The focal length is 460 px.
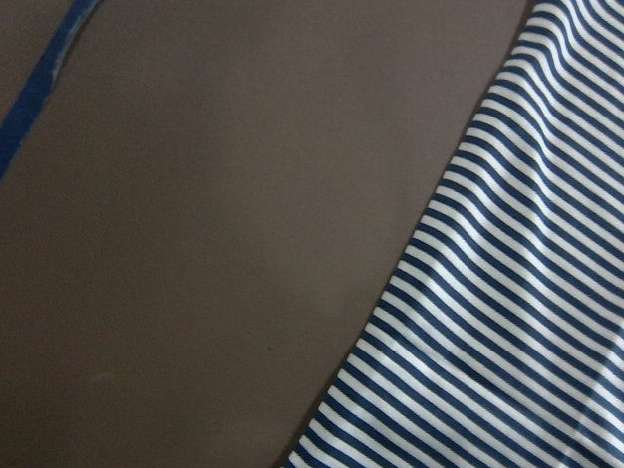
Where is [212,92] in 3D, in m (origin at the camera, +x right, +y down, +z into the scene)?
(-0.036, -0.052, 0.170)

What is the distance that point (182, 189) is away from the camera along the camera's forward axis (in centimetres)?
16.6

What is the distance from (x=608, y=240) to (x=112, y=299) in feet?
0.60

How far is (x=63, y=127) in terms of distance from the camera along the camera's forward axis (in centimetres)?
16.6

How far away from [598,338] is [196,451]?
5.89 inches

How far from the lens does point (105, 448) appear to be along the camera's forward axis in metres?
0.15

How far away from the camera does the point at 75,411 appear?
0.16 m

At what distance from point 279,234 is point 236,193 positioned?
0.070ft

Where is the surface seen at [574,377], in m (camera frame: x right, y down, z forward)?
(0.096, 0.052, 0.168)

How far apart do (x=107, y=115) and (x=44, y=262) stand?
0.186ft

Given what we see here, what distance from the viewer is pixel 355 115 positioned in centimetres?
17.2

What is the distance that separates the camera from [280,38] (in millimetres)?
174

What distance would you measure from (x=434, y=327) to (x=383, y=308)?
0.02m

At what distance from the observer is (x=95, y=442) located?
15.5 cm

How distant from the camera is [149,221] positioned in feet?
0.54

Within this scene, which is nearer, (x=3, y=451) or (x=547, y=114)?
(x=3, y=451)

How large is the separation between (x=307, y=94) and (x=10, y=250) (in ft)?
0.39

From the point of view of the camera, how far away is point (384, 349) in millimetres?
160

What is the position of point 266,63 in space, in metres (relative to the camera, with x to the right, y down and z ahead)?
(-0.017, -0.064, 0.173)
